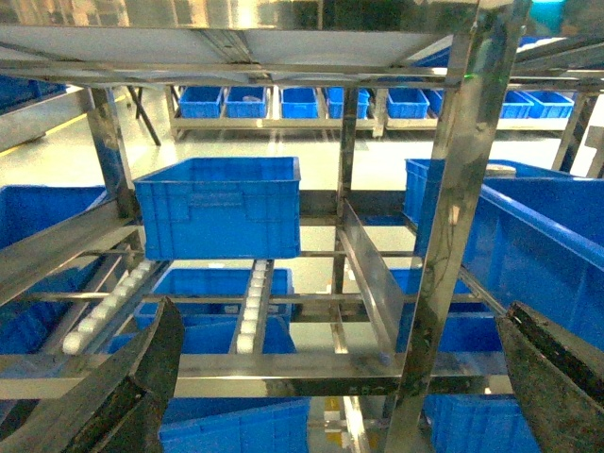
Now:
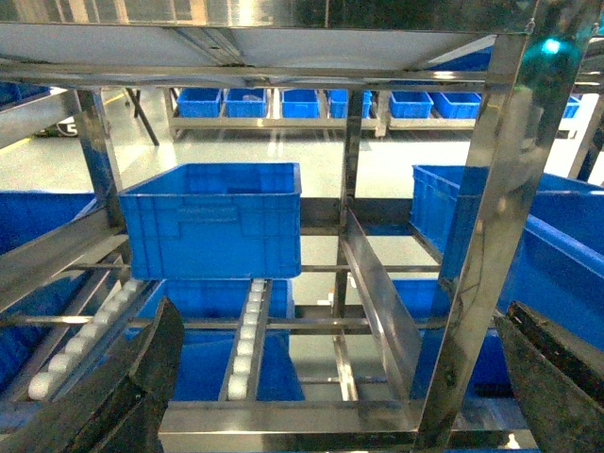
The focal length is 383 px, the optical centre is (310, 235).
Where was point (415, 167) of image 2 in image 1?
[408, 160]
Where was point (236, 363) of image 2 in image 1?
[243, 326]
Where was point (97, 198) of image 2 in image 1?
[108, 191]
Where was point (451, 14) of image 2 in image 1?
[415, 18]
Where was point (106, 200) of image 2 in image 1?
[116, 193]
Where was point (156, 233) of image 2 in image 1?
[168, 217]
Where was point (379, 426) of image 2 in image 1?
[368, 372]
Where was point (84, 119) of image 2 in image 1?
[97, 116]
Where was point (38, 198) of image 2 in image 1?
[51, 191]
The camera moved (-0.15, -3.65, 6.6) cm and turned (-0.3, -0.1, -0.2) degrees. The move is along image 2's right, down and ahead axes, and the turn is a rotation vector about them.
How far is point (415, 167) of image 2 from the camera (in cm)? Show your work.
Same point in image 1: (408, 160)
Lens distortion: small
Without the rotation = (408, 160) rotated by (0.3, 0.1, 0.2) degrees = (409, 158)
Shift in y = 158 - 167 = -9 px, too small to triangulate
Depth ≈ 104.9 cm
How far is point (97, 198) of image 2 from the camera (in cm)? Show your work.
Same point in image 1: (108, 191)
Lens distortion: small
Without the rotation = (108, 191) rotated by (0.3, 0.1, 0.2) degrees = (109, 188)
Shift in x = 109 - 97 = 12 px
Pixels from centre = 109 - 310 = -201 px
Depth = (focal length × move right - pixels from centre × move ahead) / shift = (383 × (-0.15) - (-201) × 6.6) / 12 = (-57.45 - (-1326.6)) / 12 = 1269.15 / 12 = 105.8 cm
